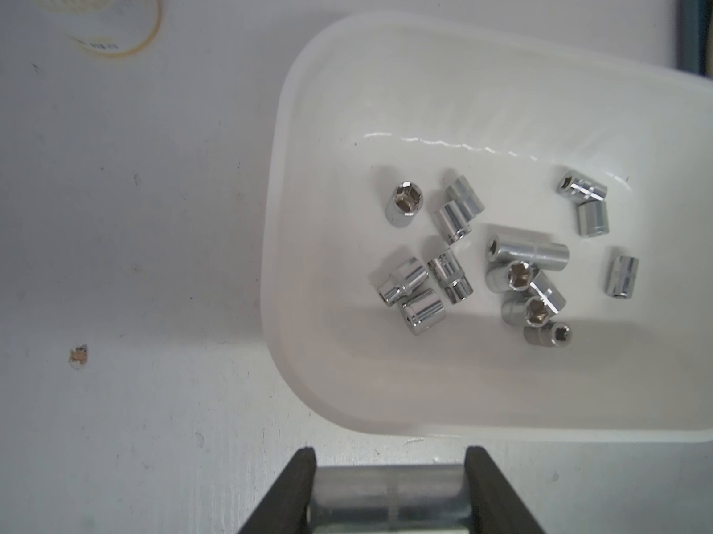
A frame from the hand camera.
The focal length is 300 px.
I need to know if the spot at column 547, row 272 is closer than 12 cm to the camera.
no
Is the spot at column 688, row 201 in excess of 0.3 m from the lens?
no
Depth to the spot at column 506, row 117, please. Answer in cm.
It's 18 cm away.
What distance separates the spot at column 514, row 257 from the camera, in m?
Roughly 0.19 m.
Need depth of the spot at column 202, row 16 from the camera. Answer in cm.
I'd estimate 20 cm.
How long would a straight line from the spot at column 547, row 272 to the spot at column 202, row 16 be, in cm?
It's about 27 cm.
